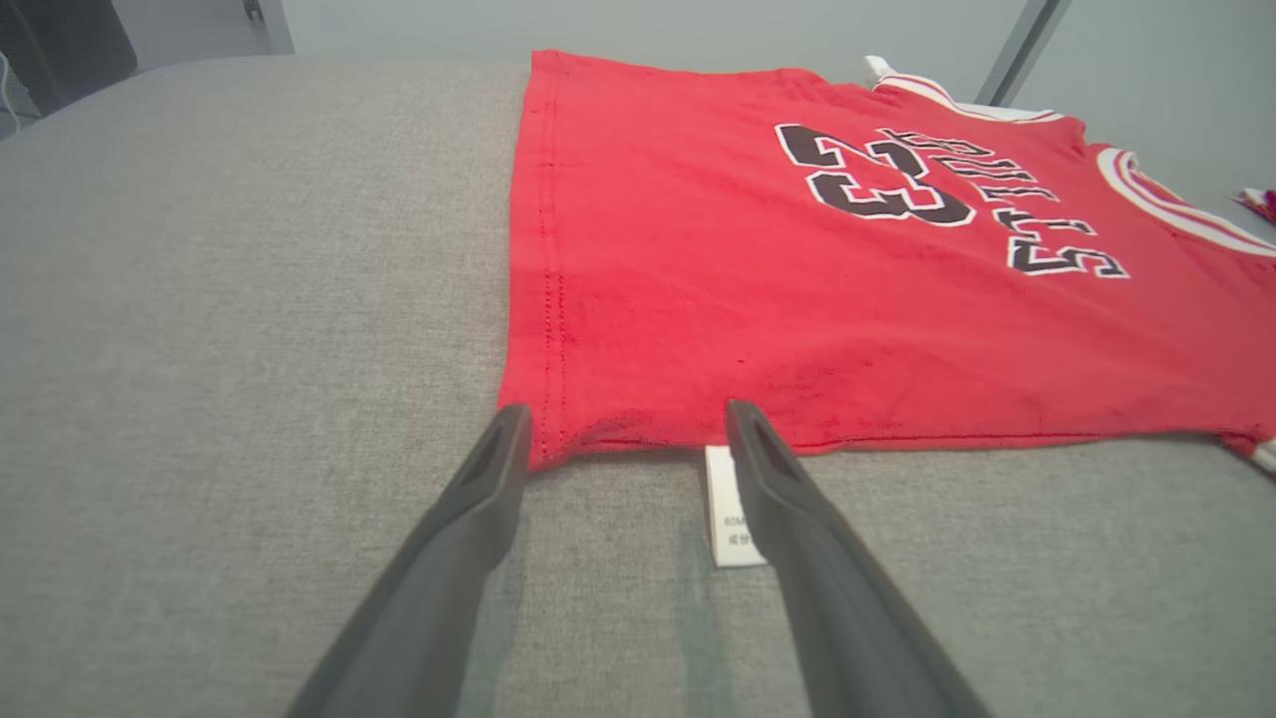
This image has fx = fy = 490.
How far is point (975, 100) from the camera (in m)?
0.710
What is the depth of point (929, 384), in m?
0.167
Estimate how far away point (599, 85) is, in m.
0.316
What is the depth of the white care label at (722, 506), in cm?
13.0
